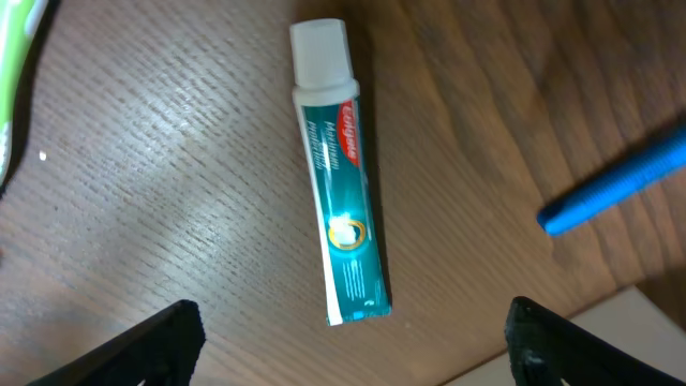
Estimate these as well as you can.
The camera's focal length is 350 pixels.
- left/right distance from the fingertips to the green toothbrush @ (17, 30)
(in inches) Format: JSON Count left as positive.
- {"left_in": 3.9}
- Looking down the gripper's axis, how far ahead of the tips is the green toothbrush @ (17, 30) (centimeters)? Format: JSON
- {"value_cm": 4.6}
